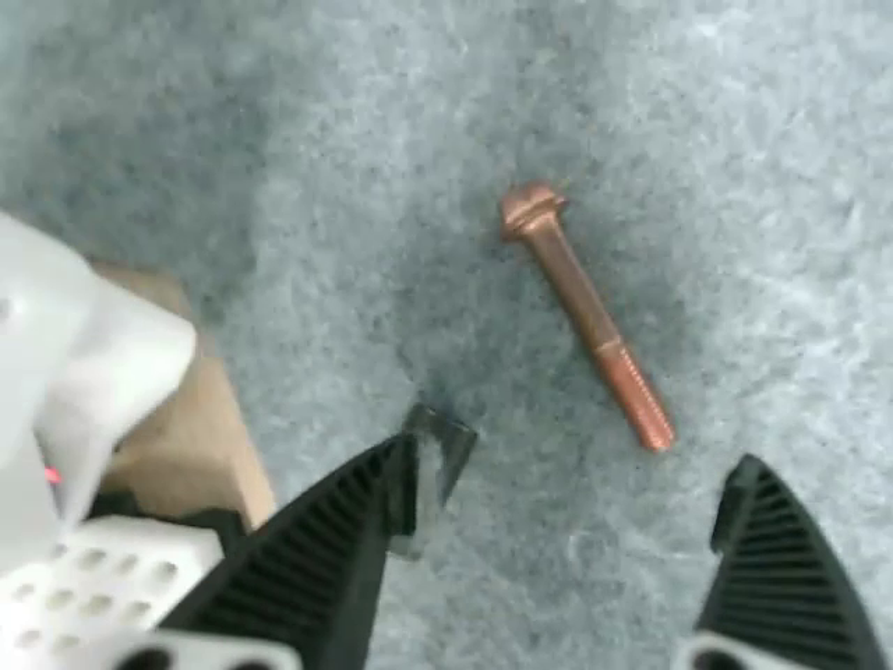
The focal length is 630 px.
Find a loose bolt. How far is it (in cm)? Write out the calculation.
Pixel: (586, 314)
Endpoints: (519, 188), (643, 446)
Apparent size = √((643 - 519)² + (446 - 188)²) = 286 px
Real size ≈ 7.0 cm
Distance from the camera = focal length × real size / apparent size = 630 × 7.0 / 286 = 15.4 cm
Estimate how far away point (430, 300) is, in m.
0.16
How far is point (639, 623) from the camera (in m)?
0.15
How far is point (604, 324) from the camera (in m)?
0.15
